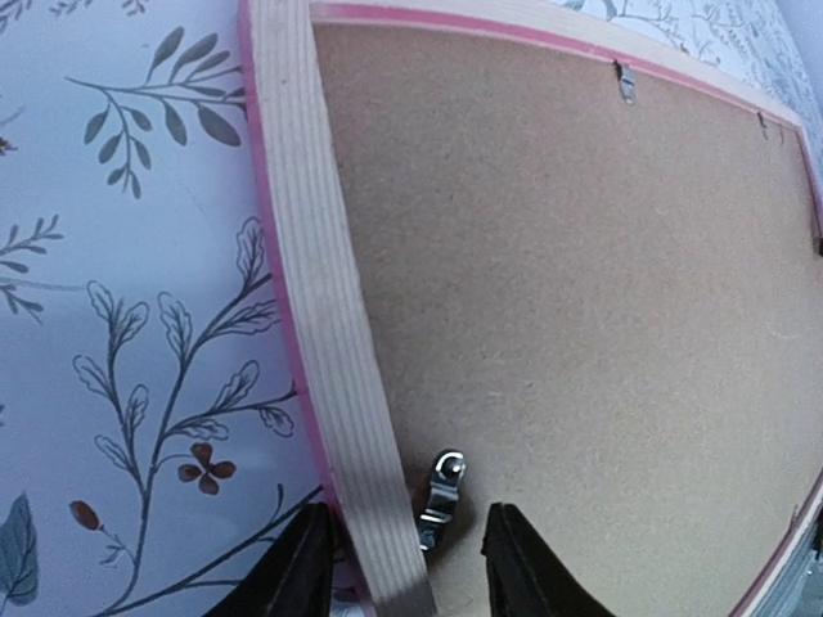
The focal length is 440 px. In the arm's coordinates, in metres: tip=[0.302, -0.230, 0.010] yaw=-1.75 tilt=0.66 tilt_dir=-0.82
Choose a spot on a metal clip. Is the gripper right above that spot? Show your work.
Metal clip: pixel (450, 463)
Where the gripper would land: (409, 524)
Gap right in the picture ≈ 0.014 m
Gap up in the picture ≈ 0.012 m
Picture right, in the arm's axes = (cos(yaw), sin(yaw)) = (cos(-1.75), sin(-1.75)) = (-0.178, -0.984)
Picture up, in the arm's axes = (-sin(yaw), cos(yaw)) = (0.984, -0.178)
Move = gap right · picture right + gap up · picture up = 0.014 · (-0.178, -0.984) + 0.012 · (0.984, -0.178) = (0.009, -0.016) m
Goal = tip + move = (0.302, -0.230) + (0.009, -0.016) = (0.311, -0.246) m
Length of the move = √(0.009² + (-0.016)²) = 0.018 m
Lined up (within 0.02 m)? 0.018 < 0.02, so yes
